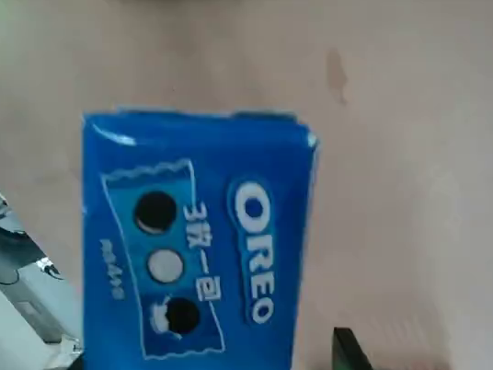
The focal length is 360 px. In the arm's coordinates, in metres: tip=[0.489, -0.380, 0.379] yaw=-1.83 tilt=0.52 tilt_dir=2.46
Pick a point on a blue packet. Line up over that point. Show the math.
Blue packet: pixel (200, 250)
Going straight down, the gripper lands at: (316, 95)
Gap right in the image: about 0.006 m, ignoring height (the point only appears left of the landing spot because of the viewpoint)
Gap up in the image: about 0.077 m, ignoring height (the point only appears below the landing spot because of the viewpoint)
Image right, in the arm's axes = (cos(yaw), sin(yaw)) = (cos(-1.83), sin(-1.83)) = (-0.256, -0.967)
Image up, in the arm's axes = (-sin(yaw), cos(yaw)) = (0.967, -0.256)
Move = gap right * image right + gap up * image up = 0.006 * (-0.256, -0.967) + 0.077 * (0.967, -0.256) = (0.073, -0.026) m
New position = tip + move = (0.489, -0.380) + (0.073, -0.026) = (0.562, -0.406) m
Length of the move = sqrt(0.073^2 + (-0.026)^2) = 0.077 m
Lined up before moving (within 0.02 m)? 0.077 >= 0.02, so no
